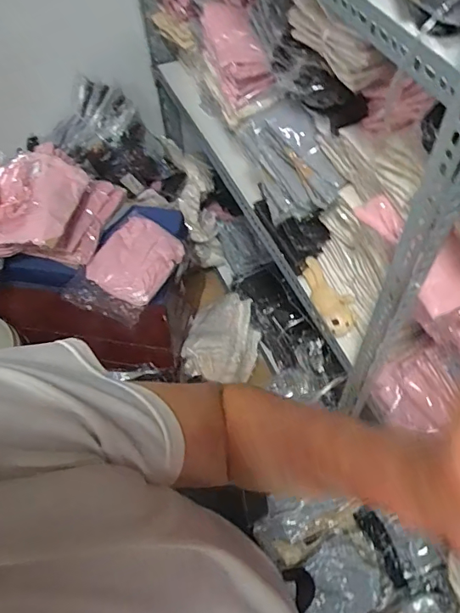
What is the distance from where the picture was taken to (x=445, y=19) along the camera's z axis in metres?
0.461

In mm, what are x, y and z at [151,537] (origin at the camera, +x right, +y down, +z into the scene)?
(-44, 130, 266)

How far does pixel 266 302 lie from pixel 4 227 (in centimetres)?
84.2

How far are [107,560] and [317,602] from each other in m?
1.096

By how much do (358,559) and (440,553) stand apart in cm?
23.6

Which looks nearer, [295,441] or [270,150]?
[295,441]

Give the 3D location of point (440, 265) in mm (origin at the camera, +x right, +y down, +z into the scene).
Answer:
(274, -54, 621)

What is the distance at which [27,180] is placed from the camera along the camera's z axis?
123.6cm

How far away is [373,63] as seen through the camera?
692mm

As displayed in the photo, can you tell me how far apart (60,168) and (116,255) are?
10.86 inches

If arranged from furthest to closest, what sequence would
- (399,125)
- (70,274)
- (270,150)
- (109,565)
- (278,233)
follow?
(70,274) → (278,233) → (270,150) → (399,125) → (109,565)

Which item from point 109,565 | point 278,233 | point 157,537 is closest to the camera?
point 109,565

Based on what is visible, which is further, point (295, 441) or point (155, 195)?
point (155, 195)

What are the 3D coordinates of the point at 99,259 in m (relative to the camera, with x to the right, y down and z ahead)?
(-0.362, -0.131, 1.320)

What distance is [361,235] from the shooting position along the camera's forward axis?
879 millimetres

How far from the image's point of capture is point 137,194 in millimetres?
1568

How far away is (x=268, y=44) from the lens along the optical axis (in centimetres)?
95.9

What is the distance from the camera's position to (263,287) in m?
1.683

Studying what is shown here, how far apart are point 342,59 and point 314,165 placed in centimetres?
20.5

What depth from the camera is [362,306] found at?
3.130 ft

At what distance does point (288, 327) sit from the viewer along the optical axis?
58.44 inches

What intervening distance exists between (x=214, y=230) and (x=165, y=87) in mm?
523
